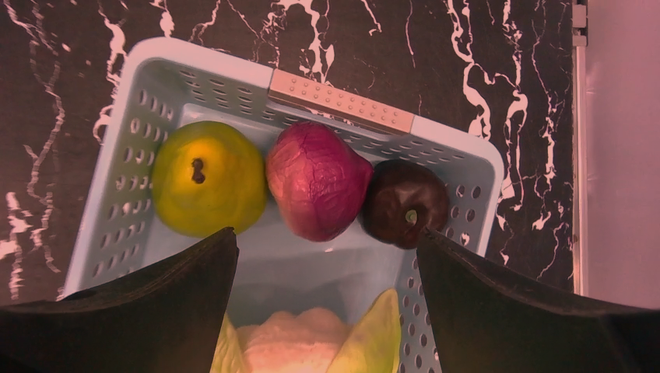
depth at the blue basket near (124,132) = 0.161m
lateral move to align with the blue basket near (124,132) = 0.096m to the left
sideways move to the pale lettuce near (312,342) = 0.009m to the left
